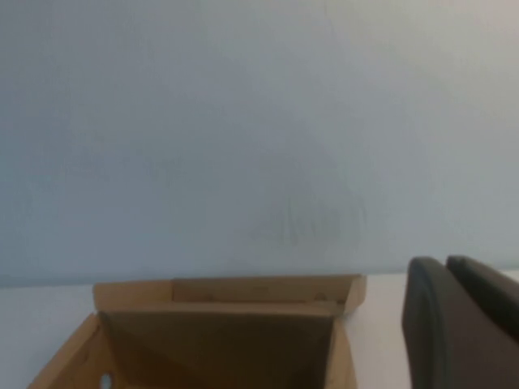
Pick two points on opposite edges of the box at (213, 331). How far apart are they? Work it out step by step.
True span ≈ 32.8 cm
Endpoints: (75, 331), (345, 331)
Span in the image = 345 - 75 = 270 px
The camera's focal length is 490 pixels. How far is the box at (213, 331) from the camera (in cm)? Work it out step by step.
Depth = focal length * true span / span in the image = 490 * 32.8 / 270 = 59.5 cm
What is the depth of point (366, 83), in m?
0.697
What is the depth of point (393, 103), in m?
0.701
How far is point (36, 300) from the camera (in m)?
0.950
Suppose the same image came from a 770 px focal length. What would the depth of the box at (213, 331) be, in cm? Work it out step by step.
Depth = focal length * true span / span in the image = 770 * 32.8 / 270 = 93.5 cm
